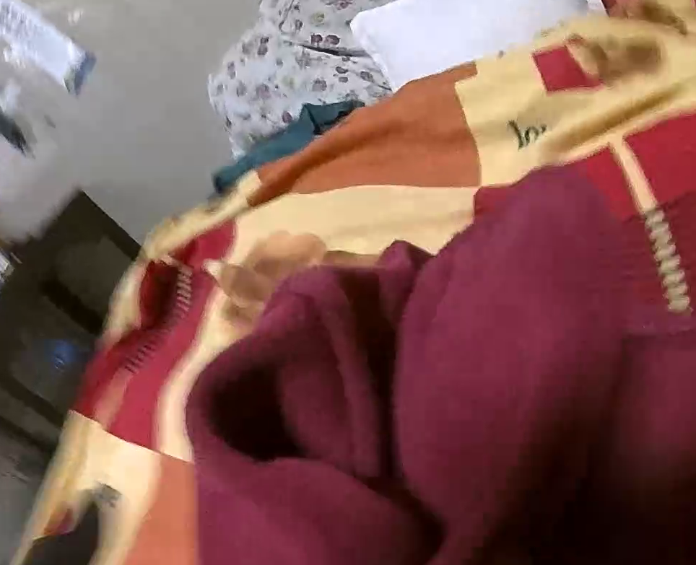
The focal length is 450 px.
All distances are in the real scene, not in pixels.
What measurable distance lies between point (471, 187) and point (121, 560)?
1.369 ft

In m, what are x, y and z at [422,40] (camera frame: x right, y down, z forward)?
(0.128, -0.369, 0.598)

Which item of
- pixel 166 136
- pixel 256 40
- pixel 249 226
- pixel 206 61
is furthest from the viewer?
pixel 166 136

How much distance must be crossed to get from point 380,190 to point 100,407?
38.1cm

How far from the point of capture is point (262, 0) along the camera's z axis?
2.467ft

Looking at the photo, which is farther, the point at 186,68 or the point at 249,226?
the point at 186,68

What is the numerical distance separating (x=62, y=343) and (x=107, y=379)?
1923 millimetres

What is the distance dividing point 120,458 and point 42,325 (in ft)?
6.68

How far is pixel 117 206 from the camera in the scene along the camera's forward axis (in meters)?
1.56

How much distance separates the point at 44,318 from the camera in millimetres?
1907

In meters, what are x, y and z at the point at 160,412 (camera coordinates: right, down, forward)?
(-0.159, 0.108, 0.342)

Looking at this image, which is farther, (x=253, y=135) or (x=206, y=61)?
(x=206, y=61)

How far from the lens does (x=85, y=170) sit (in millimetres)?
1450

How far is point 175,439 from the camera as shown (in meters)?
0.31

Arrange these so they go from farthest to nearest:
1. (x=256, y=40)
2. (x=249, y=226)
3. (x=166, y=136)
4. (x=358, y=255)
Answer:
1. (x=166, y=136)
2. (x=256, y=40)
3. (x=249, y=226)
4. (x=358, y=255)

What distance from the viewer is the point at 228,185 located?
717mm

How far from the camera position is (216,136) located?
4.118 feet

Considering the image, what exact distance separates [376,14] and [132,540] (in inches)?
30.83

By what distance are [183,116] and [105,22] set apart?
0.40 metres

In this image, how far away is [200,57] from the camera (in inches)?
41.87

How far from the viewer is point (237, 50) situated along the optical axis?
811 millimetres

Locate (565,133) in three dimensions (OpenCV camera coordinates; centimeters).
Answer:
(17.1, -12.1, 30.2)

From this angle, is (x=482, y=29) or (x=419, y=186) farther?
(x=482, y=29)
